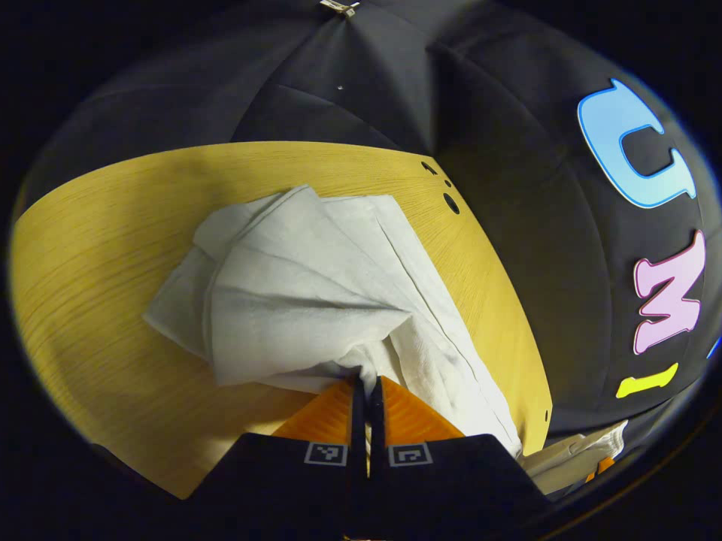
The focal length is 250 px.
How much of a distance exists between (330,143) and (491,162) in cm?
39.5

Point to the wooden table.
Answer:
[91, 247]

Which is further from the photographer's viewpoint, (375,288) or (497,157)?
(497,157)

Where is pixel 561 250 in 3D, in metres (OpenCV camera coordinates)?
(0.445, -0.054, 0.398)

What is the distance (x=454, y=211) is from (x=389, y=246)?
29.6cm

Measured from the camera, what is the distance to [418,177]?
0.382m

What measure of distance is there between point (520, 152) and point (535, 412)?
72.6 centimetres

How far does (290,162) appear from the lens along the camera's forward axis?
0.176 m

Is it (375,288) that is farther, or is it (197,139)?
(197,139)

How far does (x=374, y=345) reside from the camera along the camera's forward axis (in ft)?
0.502

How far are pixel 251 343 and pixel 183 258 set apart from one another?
0.196ft

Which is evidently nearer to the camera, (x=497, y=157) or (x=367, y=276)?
(x=367, y=276)

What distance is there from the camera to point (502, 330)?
371mm

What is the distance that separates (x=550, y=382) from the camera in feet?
1.803

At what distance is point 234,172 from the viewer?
13.4 centimetres

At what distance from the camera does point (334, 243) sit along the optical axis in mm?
162

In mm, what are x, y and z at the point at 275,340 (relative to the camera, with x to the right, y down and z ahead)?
(-42, 39, 107)

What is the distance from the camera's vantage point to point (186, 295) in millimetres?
93
